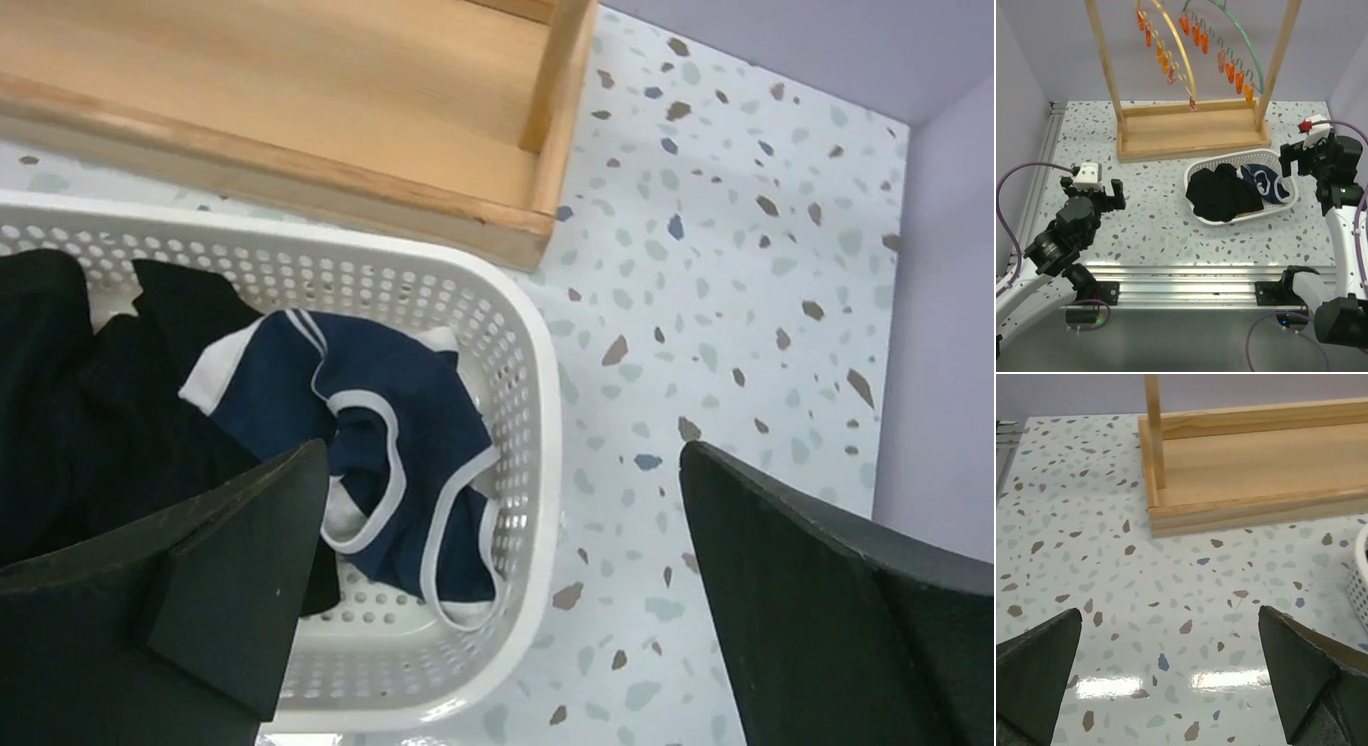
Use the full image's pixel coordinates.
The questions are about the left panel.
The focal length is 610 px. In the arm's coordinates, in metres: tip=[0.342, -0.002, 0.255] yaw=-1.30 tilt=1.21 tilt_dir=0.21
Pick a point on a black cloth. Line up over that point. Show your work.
Black cloth: at (78, 405)
Spot straight below the gripper: (450, 528)
Offset right in the picture ≈ -0.174 m
Offset up in the picture ≈ 0.047 m
Picture right, in the arm's axes = (cos(yaw), sin(yaw)) = (cos(-1.30), sin(-1.30)) = (0.267, -0.964)
Picture up, in the arm's axes = (-sin(yaw), cos(yaw)) = (0.964, 0.267)
Move = offset right * picture right + offset up * picture up = -0.174 * (0.267, -0.964) + 0.047 * (0.964, 0.267) = (-0.001, 0.180) m
Target = tip + move = (0.342, -0.002) + (-0.001, 0.180) = (0.341, 0.178) m
Distance to move = sqrt((-0.001)^2 + 0.180^2) = 0.180 m
Lined up before the move (within 0.02 m)? 0.180 >= 0.02, so no
